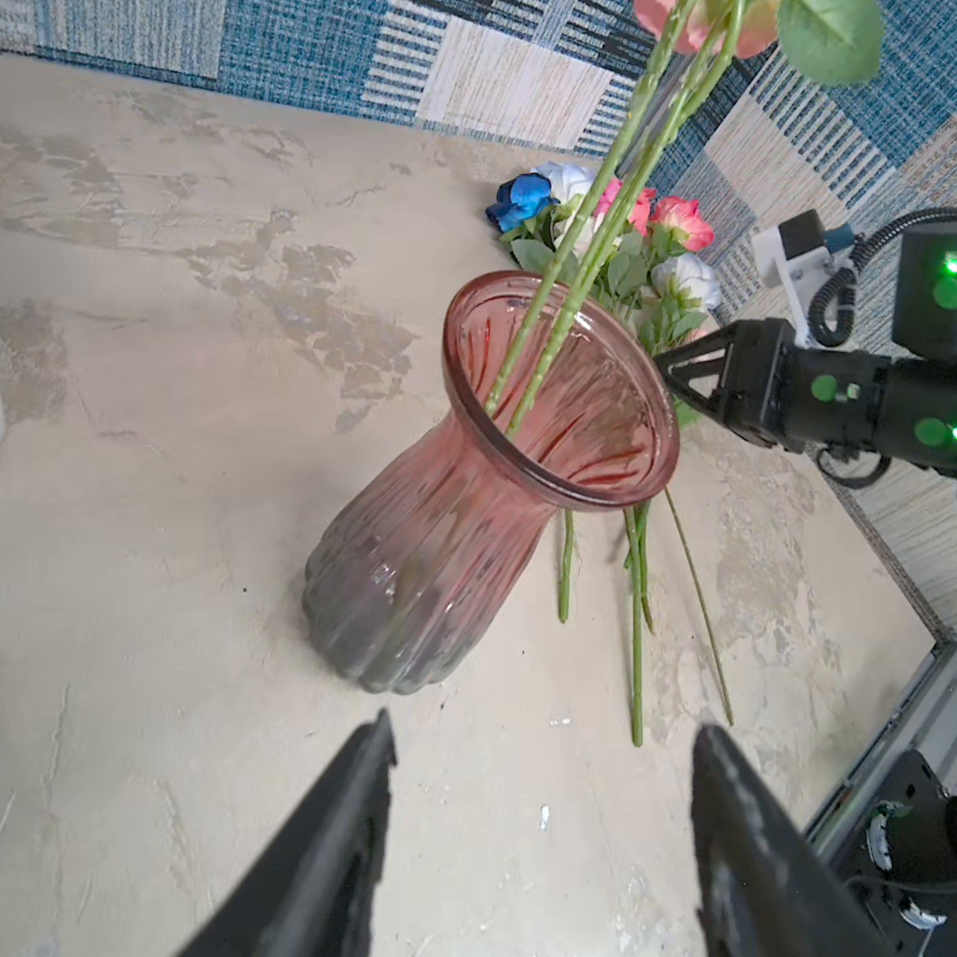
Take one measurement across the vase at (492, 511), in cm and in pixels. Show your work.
Physical span ≈ 21.1 cm
Opposite edges: (393, 691), (603, 312)
Span in pixels = √((603 - 393)² + (691 - 312)²) = 433 px
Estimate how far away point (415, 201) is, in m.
0.602
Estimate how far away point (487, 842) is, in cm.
32.4
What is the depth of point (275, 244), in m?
0.477
